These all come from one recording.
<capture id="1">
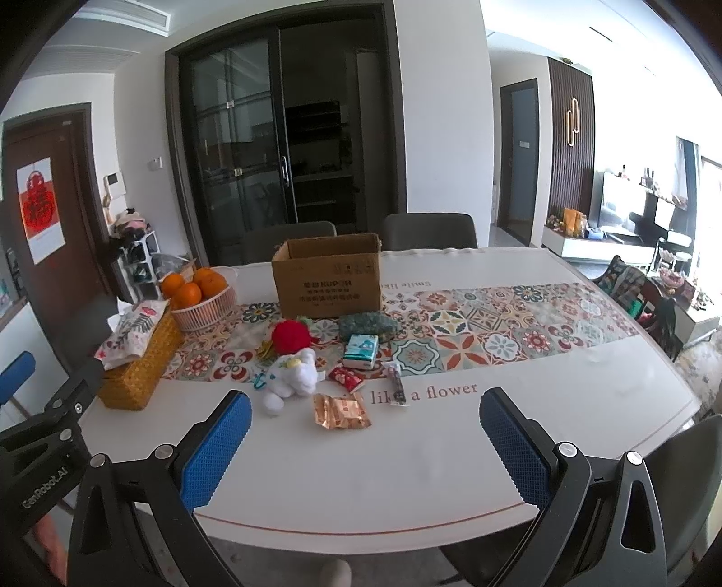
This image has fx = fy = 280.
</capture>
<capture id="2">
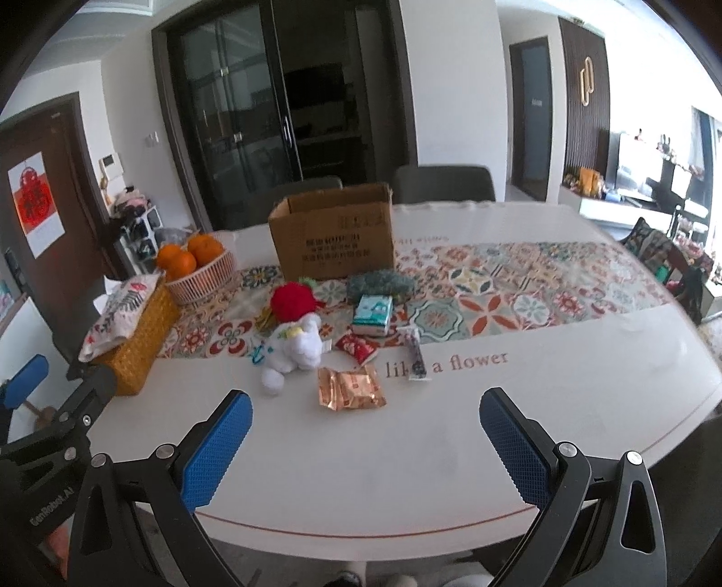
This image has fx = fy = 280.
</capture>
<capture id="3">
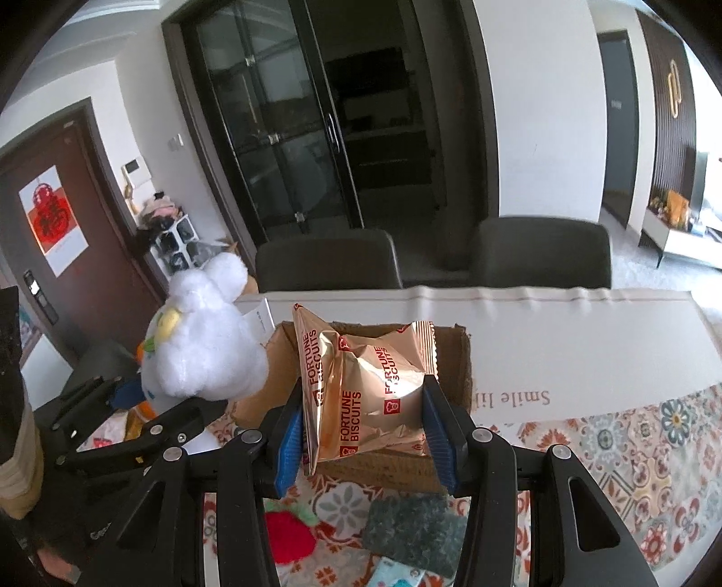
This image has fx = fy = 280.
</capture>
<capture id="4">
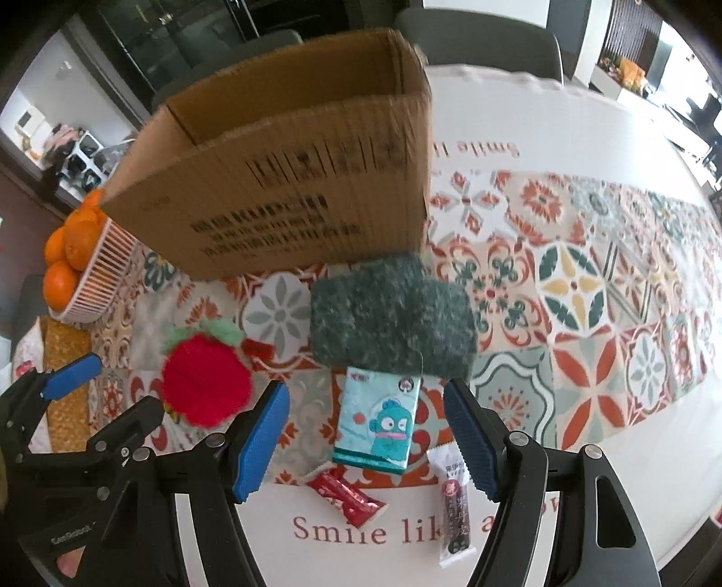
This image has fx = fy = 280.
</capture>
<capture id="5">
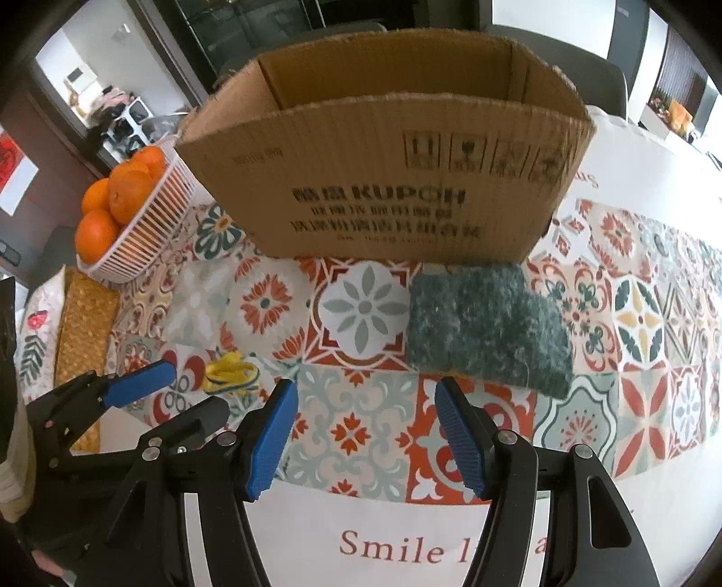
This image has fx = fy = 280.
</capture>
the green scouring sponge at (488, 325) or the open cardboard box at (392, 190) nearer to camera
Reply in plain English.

Of the green scouring sponge at (488, 325) and the open cardboard box at (392, 190), the lower depth value goes to the open cardboard box.

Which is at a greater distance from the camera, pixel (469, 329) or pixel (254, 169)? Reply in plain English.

Between pixel (469, 329) and pixel (254, 169), the more distant from the lens is pixel (469, 329).

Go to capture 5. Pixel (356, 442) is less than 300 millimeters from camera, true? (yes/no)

Yes

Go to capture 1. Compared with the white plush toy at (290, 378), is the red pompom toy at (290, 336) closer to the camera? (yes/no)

No

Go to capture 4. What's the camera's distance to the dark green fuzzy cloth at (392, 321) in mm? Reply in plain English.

The camera's distance to the dark green fuzzy cloth at (392, 321) comes out to 197 millimeters.

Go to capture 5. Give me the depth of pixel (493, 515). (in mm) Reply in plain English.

Pixel (493, 515) is at a depth of 48 millimeters.

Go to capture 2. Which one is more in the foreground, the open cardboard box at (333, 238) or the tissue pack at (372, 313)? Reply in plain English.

Between the open cardboard box at (333, 238) and the tissue pack at (372, 313), the lens is nearest to the tissue pack.

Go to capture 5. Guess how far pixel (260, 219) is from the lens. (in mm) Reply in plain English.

The distance between the lens and pixel (260, 219) is 190 millimeters.

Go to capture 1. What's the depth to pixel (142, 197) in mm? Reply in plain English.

The distance from the camera to pixel (142, 197) is 1478 millimeters.

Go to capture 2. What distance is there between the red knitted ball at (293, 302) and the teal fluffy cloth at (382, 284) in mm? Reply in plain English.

From the red knitted ball at (293, 302) to the teal fluffy cloth at (382, 284) it is 157 millimeters.

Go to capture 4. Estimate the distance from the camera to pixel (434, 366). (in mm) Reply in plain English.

By my estimate, pixel (434, 366) is 173 millimeters from the camera.

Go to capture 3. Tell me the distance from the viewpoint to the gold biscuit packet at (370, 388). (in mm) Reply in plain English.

In camera coordinates, the gold biscuit packet at (370, 388) has a depth of 102 millimeters.

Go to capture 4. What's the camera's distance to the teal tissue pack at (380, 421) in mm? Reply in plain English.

From the lens, the teal tissue pack at (380, 421) is about 177 millimeters away.

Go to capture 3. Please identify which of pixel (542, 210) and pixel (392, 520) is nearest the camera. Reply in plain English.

From the camera's viewpoint, the closer of pixel (542, 210) and pixel (392, 520) is pixel (392, 520).

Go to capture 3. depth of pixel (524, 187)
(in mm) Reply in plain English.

From the lens, pixel (524, 187) is about 1054 millimeters away.

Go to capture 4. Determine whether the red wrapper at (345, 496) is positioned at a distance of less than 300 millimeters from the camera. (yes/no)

Yes

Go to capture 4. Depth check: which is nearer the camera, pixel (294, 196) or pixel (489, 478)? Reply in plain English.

Of pixel (294, 196) and pixel (489, 478), the lower depth value goes to pixel (489, 478).

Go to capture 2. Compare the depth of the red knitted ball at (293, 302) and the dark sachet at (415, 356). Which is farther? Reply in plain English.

Of the pair the red knitted ball at (293, 302) and the dark sachet at (415, 356), the one farther out is the red knitted ball.

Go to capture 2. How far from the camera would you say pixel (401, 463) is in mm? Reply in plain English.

Measured from the camera, pixel (401, 463) is 281 millimeters away.

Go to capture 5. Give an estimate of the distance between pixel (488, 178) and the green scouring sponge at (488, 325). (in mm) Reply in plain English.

Between pixel (488, 178) and the green scouring sponge at (488, 325), the distance is 97 millimeters.

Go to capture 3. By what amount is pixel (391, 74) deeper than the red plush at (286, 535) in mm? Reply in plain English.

The depth offset of pixel (391, 74) relative to the red plush at (286, 535) is 1965 millimeters.

